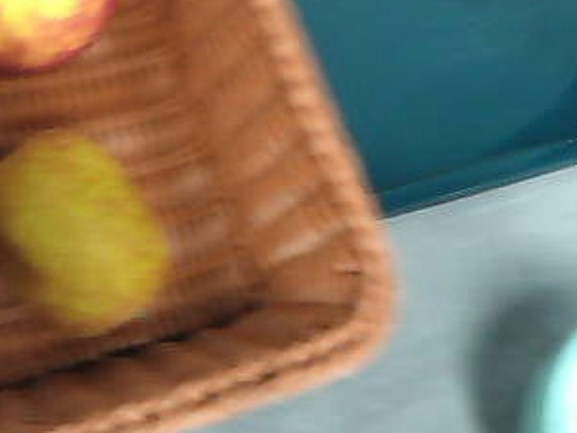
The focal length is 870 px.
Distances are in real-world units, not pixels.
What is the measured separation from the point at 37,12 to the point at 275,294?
132 millimetres

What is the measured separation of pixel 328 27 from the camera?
406 mm

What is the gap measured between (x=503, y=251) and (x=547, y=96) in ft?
0.287

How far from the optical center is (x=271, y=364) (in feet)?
0.920

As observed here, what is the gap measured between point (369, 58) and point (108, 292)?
183 millimetres

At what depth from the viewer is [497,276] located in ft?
1.284

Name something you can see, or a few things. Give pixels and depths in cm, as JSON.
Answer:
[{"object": "wicker basket", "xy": [303, 238], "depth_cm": 32.5}]

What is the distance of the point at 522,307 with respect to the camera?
390 mm

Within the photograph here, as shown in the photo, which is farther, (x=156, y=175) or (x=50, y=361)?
(x=156, y=175)

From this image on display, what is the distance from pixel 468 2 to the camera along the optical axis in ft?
1.435

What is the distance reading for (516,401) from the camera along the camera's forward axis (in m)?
0.372

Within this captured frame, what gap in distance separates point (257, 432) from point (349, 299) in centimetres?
7.1

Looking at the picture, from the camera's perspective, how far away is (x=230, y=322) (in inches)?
13.24

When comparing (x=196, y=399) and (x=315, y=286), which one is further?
(x=315, y=286)

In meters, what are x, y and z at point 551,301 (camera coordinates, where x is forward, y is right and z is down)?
(0.395, 0.120, 0.039)

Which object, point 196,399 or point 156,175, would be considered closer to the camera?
point 196,399

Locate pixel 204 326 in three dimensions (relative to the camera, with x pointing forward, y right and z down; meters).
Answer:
(0.335, -0.033, 0.043)

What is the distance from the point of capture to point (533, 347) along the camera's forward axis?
38.4cm
